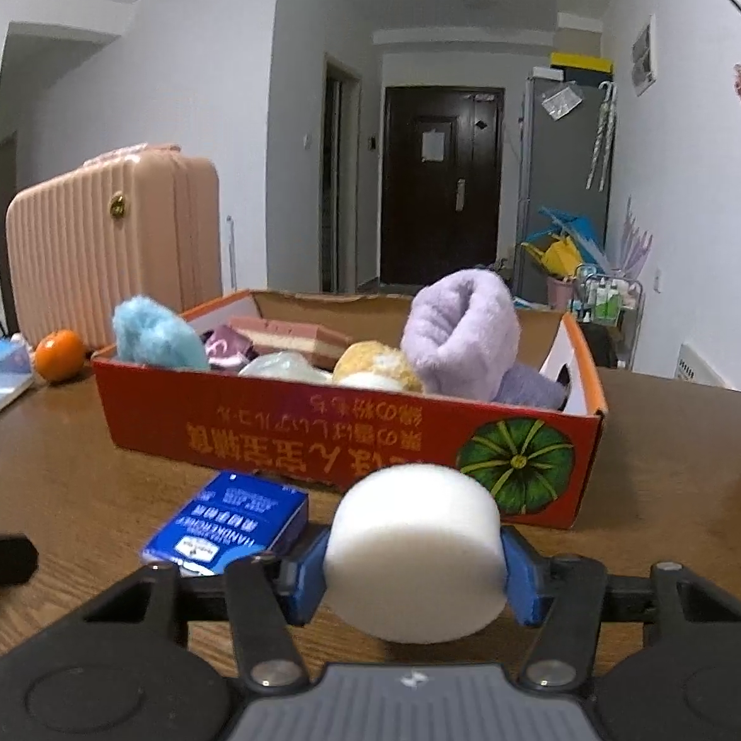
Question: In the camera image, is it false that the white foam cylinder at (416, 560) isn't on the light blue plush's left?
Answer: no

Question: Which half of the photo would you search to find the box at (241, 515), right or left?
Answer: left

Question: Sweeping your eyes right to left across the picture, which one do you see second, the pink sponge block at (318, 344) or the light blue plush?
Answer: the light blue plush

